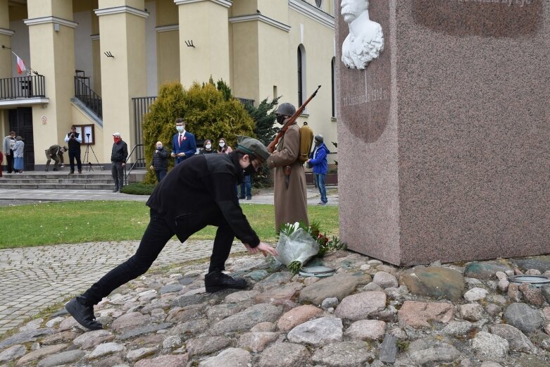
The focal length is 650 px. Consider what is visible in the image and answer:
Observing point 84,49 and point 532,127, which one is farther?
point 84,49

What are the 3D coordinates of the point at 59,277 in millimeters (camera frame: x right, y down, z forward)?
(-2514, 1101, 7590)

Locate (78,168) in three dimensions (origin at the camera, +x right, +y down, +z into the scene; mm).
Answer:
(-7339, -579, 24297)

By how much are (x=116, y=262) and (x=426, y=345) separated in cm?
528

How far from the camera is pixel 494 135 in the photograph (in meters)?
5.39

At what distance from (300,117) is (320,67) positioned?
4385 mm

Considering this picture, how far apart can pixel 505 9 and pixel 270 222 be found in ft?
23.3

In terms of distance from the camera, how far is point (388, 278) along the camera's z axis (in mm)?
4977

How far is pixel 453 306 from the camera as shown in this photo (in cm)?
448

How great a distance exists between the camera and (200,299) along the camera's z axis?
218 inches

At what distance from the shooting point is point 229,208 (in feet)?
16.3

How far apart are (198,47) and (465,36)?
1958cm

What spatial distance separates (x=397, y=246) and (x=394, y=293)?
2.25ft

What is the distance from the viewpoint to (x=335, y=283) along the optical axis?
16.4 ft

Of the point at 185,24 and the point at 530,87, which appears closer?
the point at 530,87

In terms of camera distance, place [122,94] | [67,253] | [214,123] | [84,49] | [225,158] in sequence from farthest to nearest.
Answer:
[84,49] > [122,94] > [214,123] > [67,253] > [225,158]

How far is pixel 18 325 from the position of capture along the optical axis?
226 inches

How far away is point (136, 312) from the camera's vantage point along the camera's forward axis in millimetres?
5523

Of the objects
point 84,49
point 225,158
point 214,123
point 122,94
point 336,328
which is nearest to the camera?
point 336,328

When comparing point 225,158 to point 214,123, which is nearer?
point 225,158

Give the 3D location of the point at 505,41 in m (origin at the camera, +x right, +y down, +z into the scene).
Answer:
(1.92, -1.18, 5.41)

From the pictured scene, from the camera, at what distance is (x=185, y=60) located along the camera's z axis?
955 inches

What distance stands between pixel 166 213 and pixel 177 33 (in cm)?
2389
